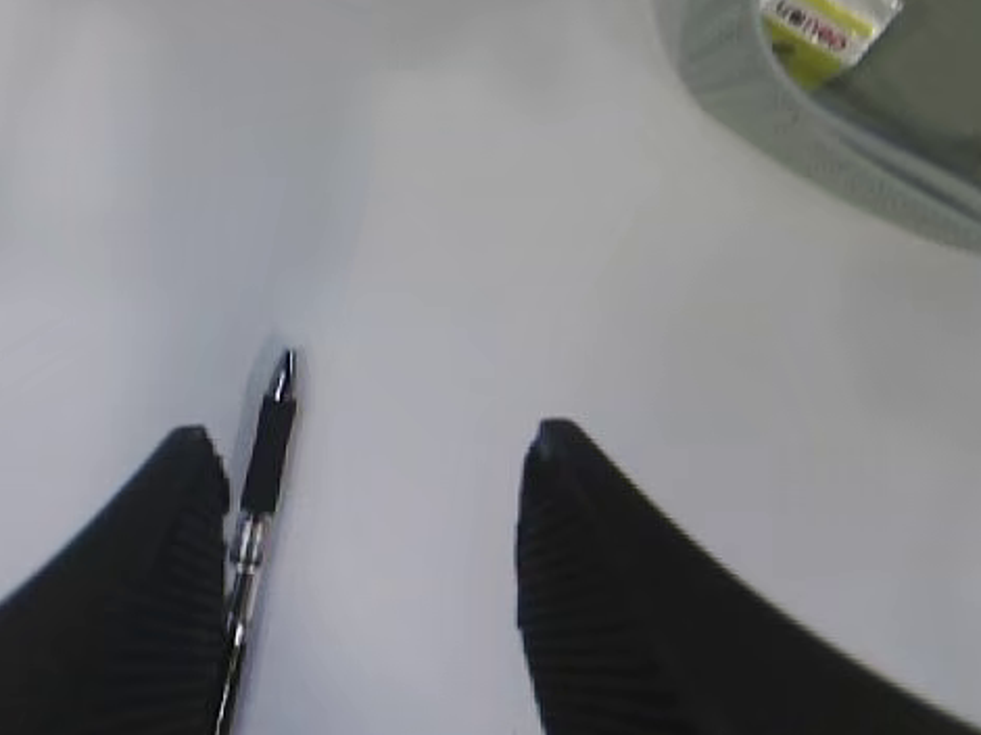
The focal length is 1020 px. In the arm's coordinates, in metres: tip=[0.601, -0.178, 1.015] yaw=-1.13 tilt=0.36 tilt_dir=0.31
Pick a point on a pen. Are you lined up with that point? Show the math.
Pen: at (280, 397)
Going straight down, the gripper lands at: (319, 266)
Gap right in the picture ≈ -0.013 m
Gap up in the picture ≈ -0.041 m
Picture right, in the arm's axes = (cos(yaw), sin(yaw)) = (cos(-1.13), sin(-1.13)) = (0.427, -0.904)
Picture up, in the arm's axes = (-sin(yaw), cos(yaw)) = (0.904, 0.427)
Move = gap right × picture right + gap up × picture up = -0.013 × (0.427, -0.904) + (-0.041) × (0.904, 0.427) = (-0.043, -0.006) m
Target = tip + move = (0.601, -0.178) + (-0.043, -0.006) = (0.558, -0.184) m
Length of the move = √((-0.043)² + (-0.006)²) = 0.043 m
Lined up (within 0.02 m)? 0.043 ≥ 0.02, so no
